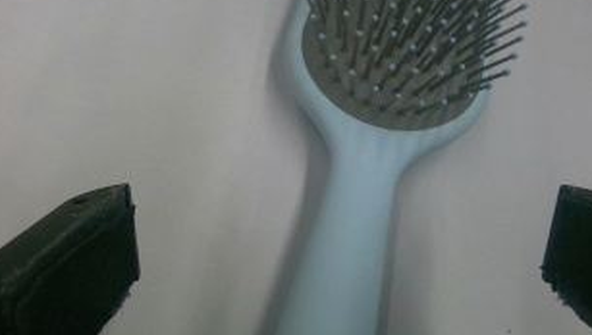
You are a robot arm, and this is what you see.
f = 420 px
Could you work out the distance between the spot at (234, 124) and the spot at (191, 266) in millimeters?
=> 50 mm
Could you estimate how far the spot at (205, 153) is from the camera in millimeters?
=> 140 mm
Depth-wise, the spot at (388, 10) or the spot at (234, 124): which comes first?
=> the spot at (388, 10)
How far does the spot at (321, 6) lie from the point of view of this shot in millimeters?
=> 125 mm
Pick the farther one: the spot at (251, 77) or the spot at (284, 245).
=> the spot at (251, 77)
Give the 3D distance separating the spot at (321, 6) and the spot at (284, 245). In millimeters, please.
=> 74 mm
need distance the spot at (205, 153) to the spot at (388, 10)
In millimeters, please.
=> 73 mm
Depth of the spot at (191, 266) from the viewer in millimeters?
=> 127 mm
